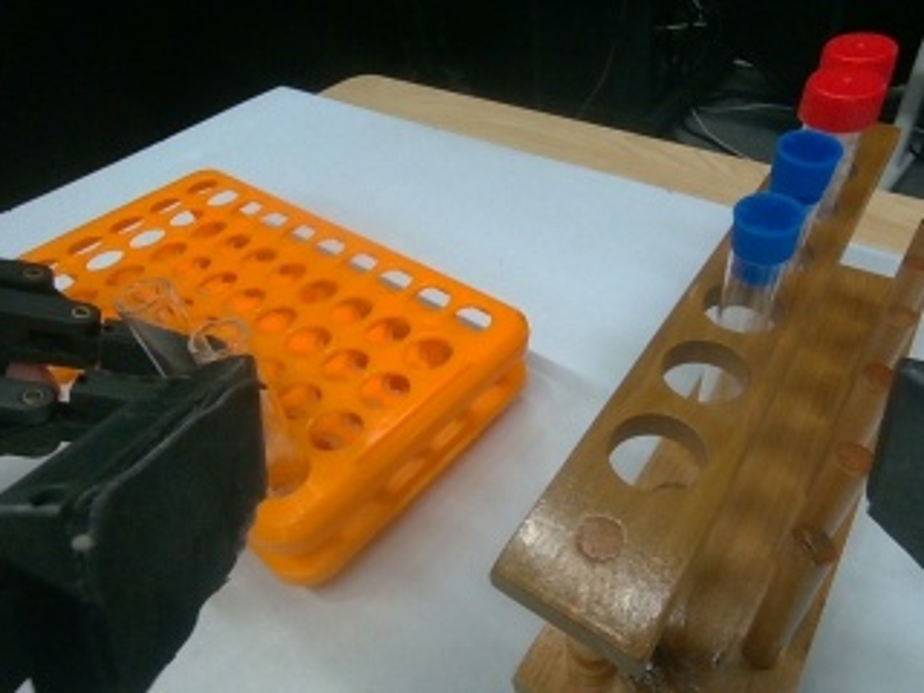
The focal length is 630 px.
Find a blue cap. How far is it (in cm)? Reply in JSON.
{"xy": [809, 151], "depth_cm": 16.4}
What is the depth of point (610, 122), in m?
1.598
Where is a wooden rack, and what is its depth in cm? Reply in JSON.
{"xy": [671, 558], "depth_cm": 12.7}
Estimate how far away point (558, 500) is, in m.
0.140
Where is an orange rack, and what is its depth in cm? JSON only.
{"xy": [388, 347], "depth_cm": 23.5}
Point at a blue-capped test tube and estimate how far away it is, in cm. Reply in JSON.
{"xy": [769, 215], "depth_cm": 15.2}
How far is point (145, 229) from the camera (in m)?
0.318
